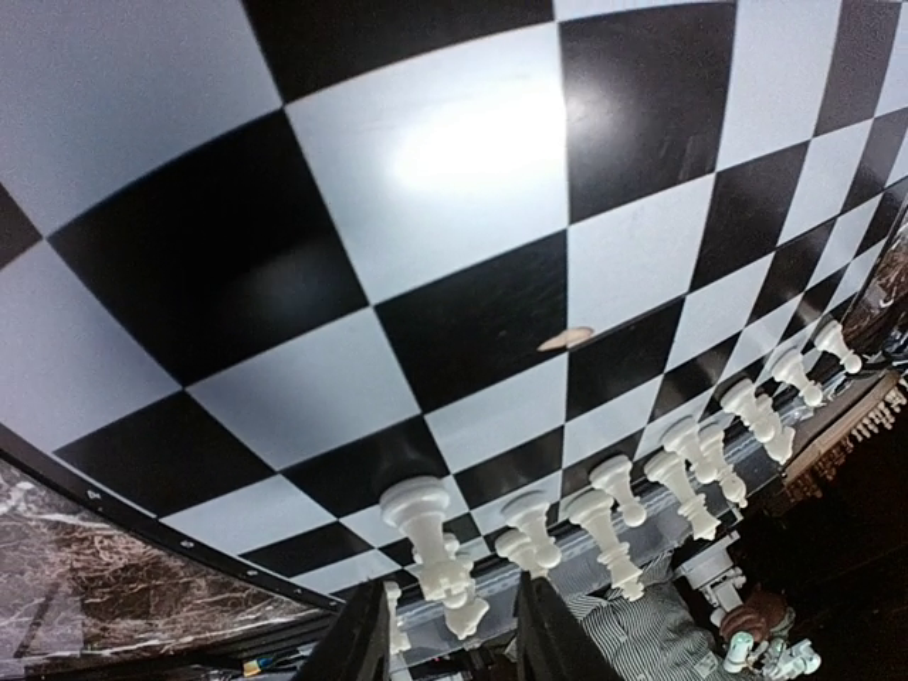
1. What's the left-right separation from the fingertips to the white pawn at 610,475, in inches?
Probably 2.1 in to the right.
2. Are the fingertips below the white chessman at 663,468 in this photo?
Yes.
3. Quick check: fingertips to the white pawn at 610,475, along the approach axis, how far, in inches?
That'd be 2.3 in.
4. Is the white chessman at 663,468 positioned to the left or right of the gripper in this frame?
It's right for the white chessman at 663,468.
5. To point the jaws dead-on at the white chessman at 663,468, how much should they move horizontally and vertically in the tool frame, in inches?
The gripper should go 3.3 in to the right and 1.2 in down.
